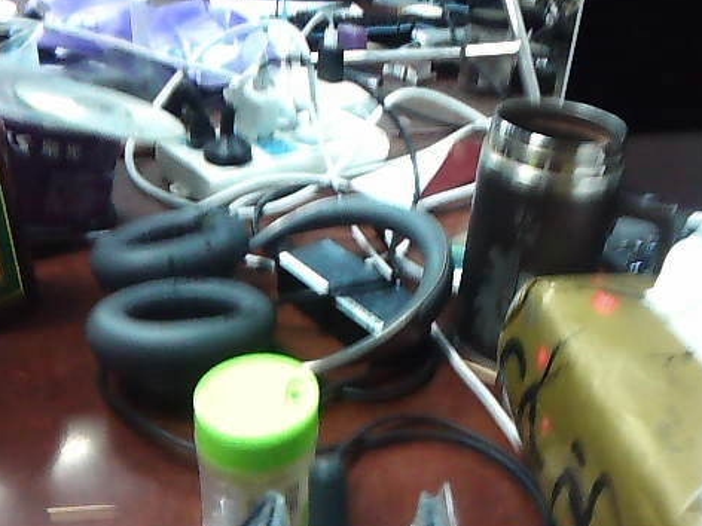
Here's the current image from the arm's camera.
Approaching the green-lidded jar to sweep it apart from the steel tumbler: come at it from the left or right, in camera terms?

right

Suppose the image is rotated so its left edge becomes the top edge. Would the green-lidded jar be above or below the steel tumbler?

above

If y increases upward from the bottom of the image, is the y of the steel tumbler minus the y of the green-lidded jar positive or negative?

positive

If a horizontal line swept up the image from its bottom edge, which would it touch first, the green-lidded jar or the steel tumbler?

the green-lidded jar

